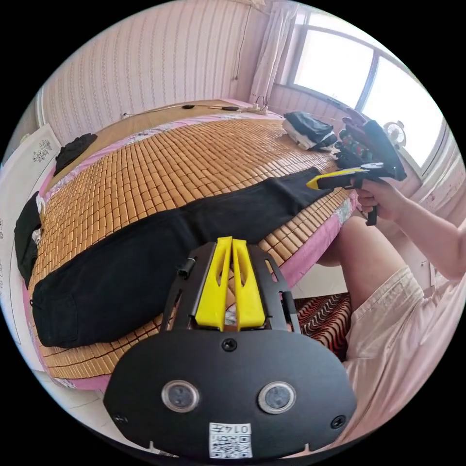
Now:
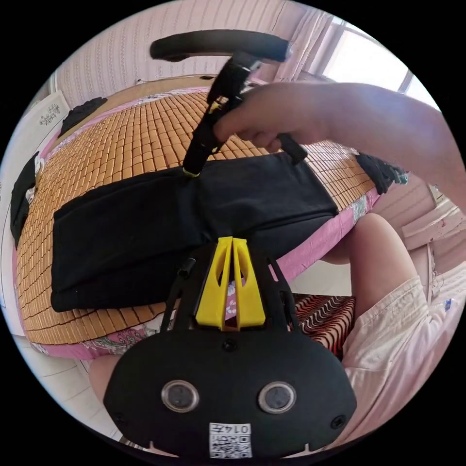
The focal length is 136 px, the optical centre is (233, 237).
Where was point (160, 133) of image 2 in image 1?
[162, 175]
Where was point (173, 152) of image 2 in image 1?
[179, 195]
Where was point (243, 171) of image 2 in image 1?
[241, 205]
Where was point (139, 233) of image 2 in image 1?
[170, 269]
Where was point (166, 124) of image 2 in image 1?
[165, 165]
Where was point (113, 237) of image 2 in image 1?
[148, 274]
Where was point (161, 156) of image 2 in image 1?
[170, 200]
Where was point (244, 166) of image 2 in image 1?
[240, 200]
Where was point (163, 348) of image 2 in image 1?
on the gripper
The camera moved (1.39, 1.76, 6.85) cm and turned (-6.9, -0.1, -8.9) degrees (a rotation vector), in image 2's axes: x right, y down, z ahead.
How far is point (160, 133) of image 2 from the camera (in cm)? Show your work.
Match in image 1: (162, 175)
Lens distortion: too large to triangulate
Estimated depth: about 28.3 cm
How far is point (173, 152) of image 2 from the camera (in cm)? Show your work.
Match in image 1: (179, 195)
Lens distortion: too large to triangulate
Estimated depth: about 25.7 cm
